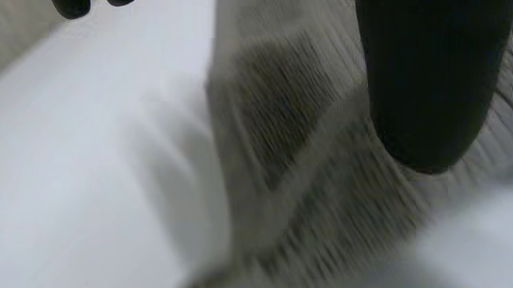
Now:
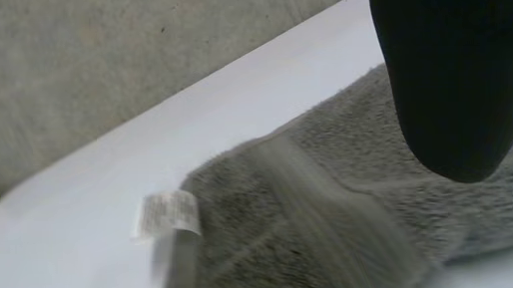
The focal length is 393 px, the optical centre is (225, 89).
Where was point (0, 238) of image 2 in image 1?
out of view
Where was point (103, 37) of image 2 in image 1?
out of view
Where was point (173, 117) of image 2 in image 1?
[73, 38]
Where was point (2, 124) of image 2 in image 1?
out of view
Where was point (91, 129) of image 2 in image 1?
out of view
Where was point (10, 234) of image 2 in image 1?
out of view
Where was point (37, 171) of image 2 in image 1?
out of view
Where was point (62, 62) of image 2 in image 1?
out of view
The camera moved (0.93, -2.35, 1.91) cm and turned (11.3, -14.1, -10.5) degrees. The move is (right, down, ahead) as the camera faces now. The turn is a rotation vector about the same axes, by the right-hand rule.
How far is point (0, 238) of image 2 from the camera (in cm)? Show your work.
Same point in image 1: out of view, so can't triangulate
Depth by eye ≈ 45.9 cm
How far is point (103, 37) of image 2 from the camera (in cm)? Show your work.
Same point in image 1: out of view, so can't triangulate
Depth by eye ≈ 60.0 cm
